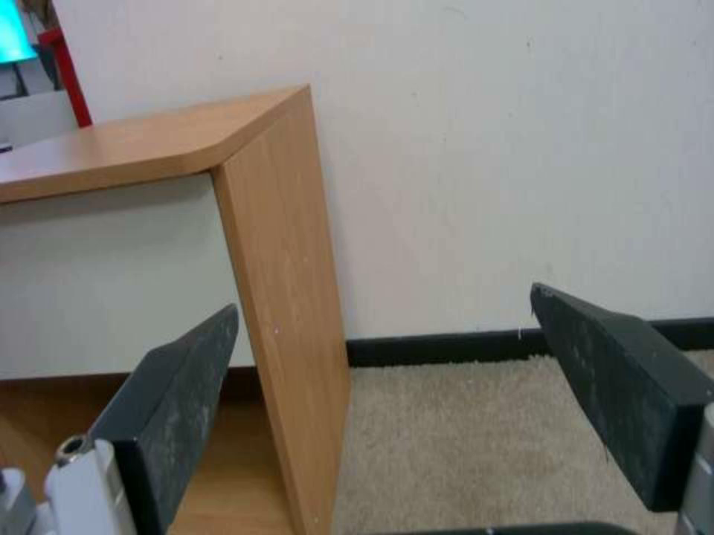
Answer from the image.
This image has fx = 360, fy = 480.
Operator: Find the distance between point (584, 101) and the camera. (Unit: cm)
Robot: roughly 59.0 cm
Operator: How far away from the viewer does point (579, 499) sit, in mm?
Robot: roughly 525 mm
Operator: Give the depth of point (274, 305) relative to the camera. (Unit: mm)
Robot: roughly 384 mm
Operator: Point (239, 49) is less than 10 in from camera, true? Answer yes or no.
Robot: no
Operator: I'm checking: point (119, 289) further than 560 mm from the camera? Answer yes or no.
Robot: no
